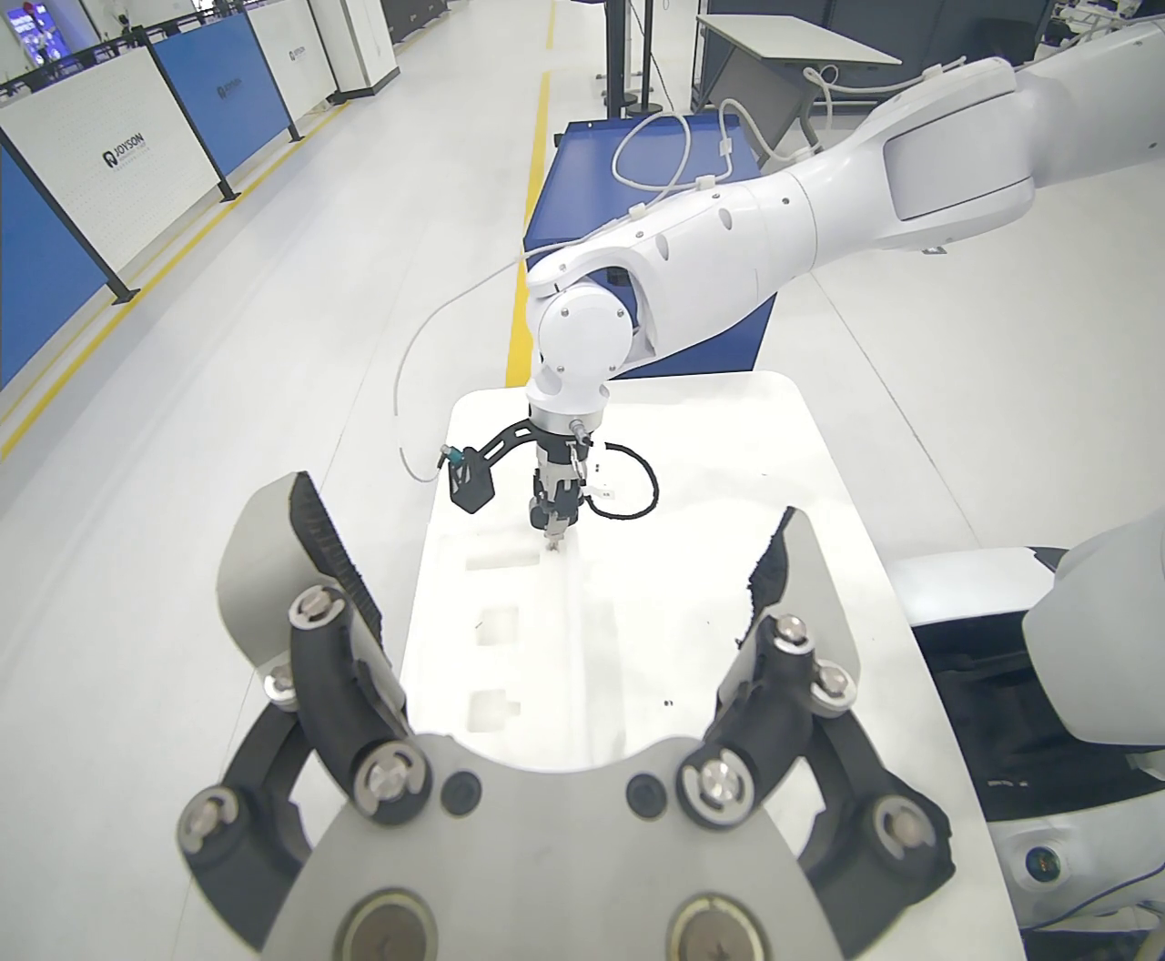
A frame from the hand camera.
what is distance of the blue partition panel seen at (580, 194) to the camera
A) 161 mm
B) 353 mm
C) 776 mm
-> C
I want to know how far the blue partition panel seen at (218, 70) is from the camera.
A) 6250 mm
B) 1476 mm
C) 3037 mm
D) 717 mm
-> C
